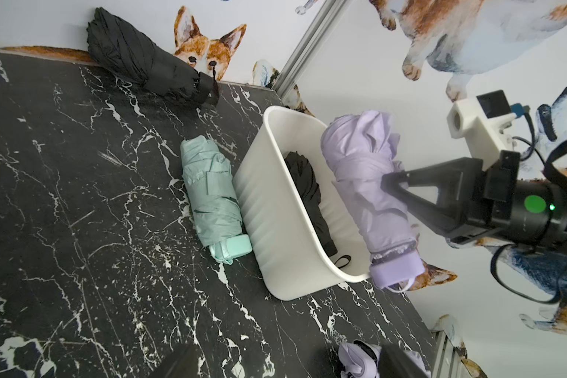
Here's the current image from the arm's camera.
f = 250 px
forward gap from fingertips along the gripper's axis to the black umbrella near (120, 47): 31.9 centimetres
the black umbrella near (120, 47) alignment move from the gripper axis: left 21.9 centimetres, up 12.5 centimetres
